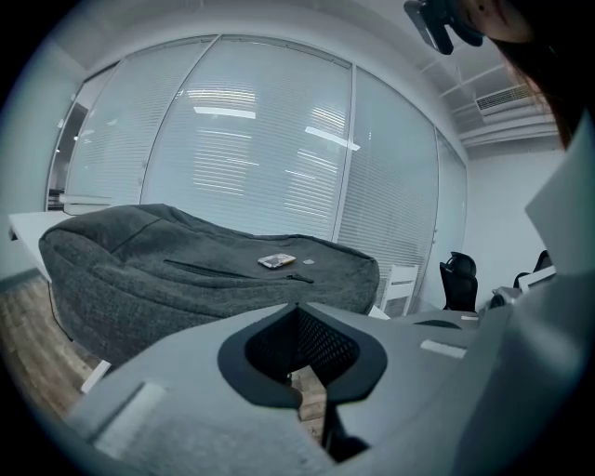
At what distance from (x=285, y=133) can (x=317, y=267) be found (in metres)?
0.743

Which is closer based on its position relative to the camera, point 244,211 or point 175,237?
point 175,237

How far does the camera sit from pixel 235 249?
0.262m

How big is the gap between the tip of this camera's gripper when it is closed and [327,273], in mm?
121

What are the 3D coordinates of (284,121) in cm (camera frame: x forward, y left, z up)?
(65.1, 7.1, 63.5)

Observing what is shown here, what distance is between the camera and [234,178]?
634mm

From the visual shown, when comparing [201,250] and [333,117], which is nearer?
[201,250]

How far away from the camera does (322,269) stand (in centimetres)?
25.2

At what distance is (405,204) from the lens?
90.8 centimetres

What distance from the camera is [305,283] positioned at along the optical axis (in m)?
0.167

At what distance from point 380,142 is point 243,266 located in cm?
114.5

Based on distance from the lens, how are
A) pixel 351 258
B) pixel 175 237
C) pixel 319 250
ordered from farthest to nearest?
pixel 319 250, pixel 351 258, pixel 175 237

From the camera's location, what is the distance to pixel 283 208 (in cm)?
71.0

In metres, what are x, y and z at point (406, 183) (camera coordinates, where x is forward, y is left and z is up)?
(0.893, -0.849, 0.403)

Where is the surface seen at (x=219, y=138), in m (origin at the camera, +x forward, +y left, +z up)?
(0.584, 0.404, 0.505)

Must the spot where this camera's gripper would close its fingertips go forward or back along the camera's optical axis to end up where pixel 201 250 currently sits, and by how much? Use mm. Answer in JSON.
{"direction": "forward", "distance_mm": 57}

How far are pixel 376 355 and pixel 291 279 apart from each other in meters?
0.144

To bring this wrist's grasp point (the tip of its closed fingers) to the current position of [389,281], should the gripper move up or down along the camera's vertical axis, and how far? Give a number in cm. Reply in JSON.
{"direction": "down", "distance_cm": 25.6}

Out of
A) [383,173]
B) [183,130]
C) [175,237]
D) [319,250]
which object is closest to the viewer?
[175,237]

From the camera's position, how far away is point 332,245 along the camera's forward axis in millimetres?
335

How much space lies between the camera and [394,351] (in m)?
0.043

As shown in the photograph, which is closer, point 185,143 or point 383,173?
point 185,143

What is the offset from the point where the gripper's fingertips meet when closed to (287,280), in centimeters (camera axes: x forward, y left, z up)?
(6.0, 2.1, -0.3)

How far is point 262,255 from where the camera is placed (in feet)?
0.908

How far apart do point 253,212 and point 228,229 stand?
0.356 metres

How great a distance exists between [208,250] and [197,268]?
56mm

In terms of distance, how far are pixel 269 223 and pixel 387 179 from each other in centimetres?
84.6
